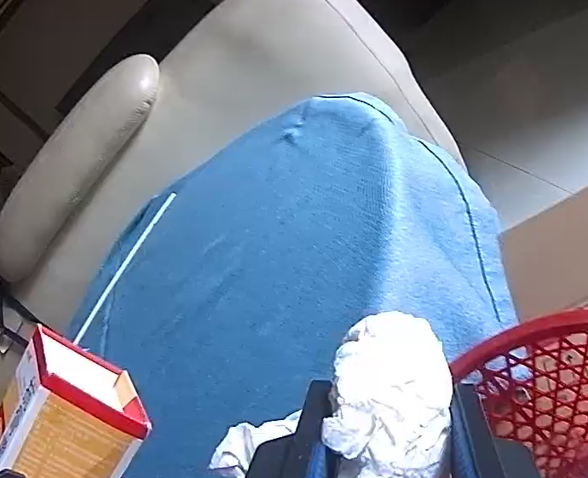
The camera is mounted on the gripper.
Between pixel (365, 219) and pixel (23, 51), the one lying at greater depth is pixel (23, 51).
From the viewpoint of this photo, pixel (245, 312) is 42.2 cm away.
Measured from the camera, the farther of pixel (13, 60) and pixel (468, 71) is pixel (13, 60).
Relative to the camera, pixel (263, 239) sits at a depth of 48.8 cm.
